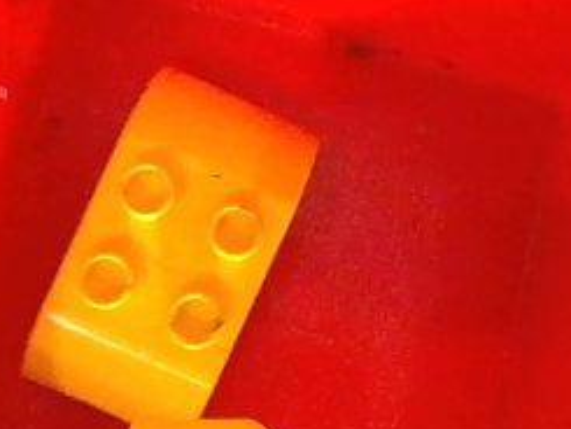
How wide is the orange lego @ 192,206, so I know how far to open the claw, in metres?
0.031
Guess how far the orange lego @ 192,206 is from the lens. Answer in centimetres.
15.1
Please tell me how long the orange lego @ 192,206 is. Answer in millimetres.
57
